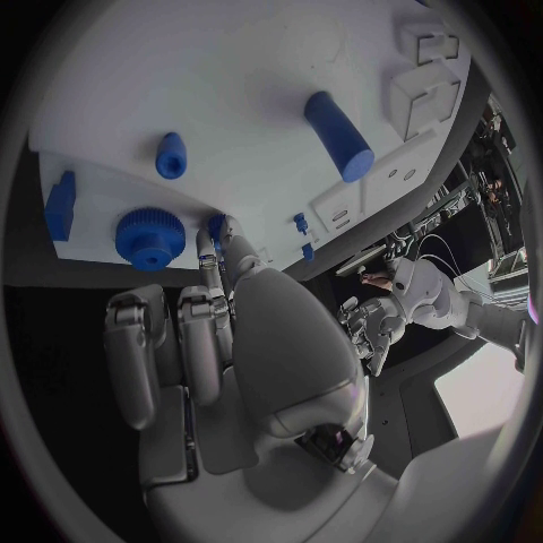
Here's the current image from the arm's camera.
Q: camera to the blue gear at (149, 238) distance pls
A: About 9.4 cm from the camera.
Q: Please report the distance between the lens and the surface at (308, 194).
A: Approximately 14.6 cm.
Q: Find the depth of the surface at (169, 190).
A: The depth is 8.2 cm.
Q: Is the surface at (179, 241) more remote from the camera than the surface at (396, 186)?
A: no
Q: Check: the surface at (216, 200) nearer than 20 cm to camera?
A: yes
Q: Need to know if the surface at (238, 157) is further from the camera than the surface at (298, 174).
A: no
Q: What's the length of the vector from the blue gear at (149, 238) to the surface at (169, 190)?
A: About 3.5 cm.
